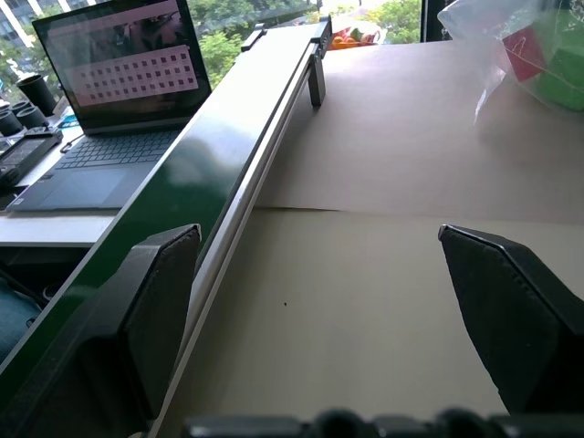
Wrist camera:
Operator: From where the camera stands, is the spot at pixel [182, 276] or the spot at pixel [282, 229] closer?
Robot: spot at pixel [182, 276]
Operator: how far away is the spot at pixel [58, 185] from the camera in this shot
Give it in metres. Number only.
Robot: 0.587
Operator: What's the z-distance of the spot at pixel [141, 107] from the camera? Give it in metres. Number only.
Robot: 0.605
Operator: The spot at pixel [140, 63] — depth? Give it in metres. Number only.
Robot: 0.565
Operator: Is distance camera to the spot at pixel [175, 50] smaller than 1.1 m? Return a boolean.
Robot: true
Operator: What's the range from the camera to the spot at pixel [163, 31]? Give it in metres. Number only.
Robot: 0.526
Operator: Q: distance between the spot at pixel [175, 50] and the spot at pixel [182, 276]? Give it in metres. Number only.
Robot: 0.540
